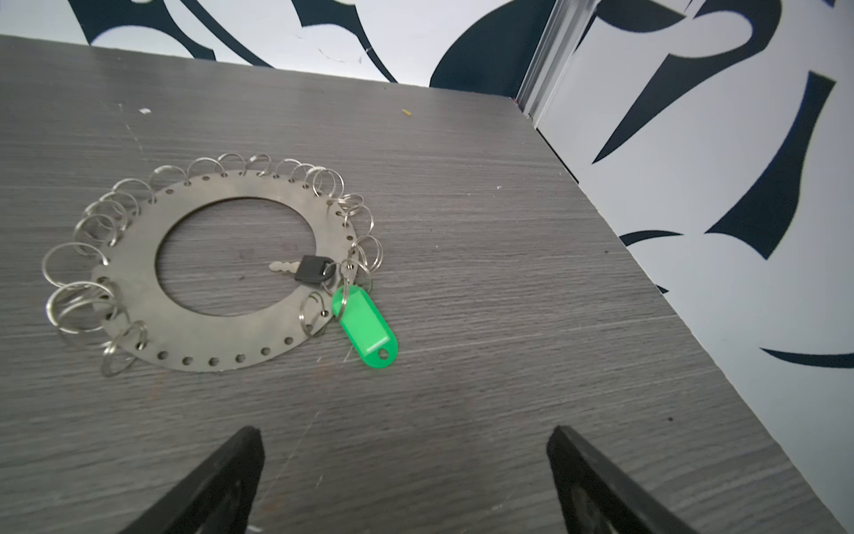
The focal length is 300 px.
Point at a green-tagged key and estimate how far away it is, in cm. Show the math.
Location: (372, 338)
Opposite edges: (348, 298), (389, 365)
Apparent size = √((389 - 348)² + (365 - 298)²) = 79 px
Real size ≈ 4.1 cm
Depth = focal length × real size / apparent size = 300 × 4.1 / 79 = 15.6 cm
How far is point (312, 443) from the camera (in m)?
0.132
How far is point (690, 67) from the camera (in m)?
0.267
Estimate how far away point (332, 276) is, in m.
0.181
